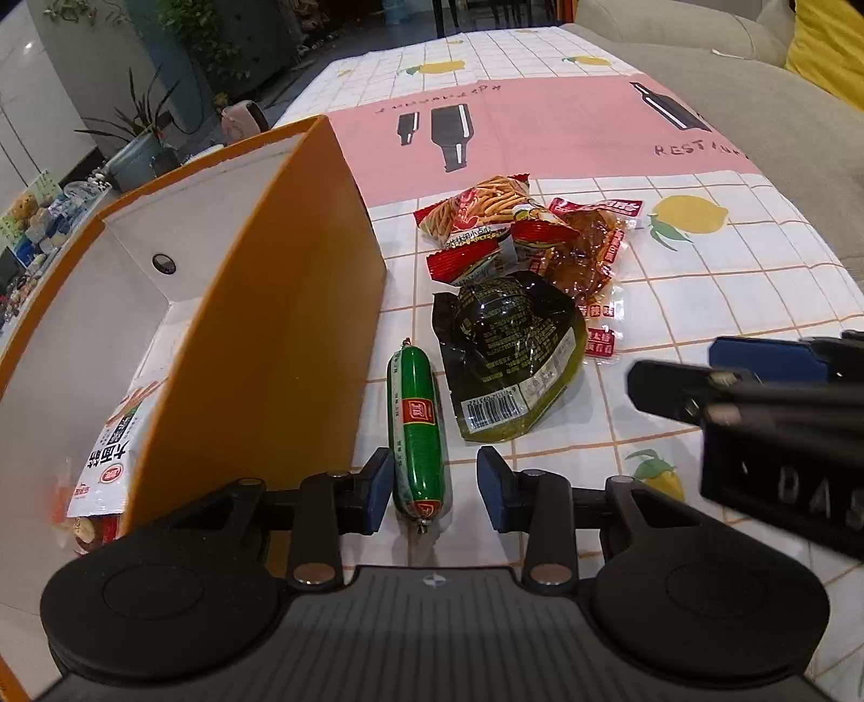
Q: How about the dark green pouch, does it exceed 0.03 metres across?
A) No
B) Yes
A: B
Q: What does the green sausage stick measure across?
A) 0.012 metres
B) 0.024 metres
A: B
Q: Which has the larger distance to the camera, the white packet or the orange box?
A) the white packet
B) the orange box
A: A
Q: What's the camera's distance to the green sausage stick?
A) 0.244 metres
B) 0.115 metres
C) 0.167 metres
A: C
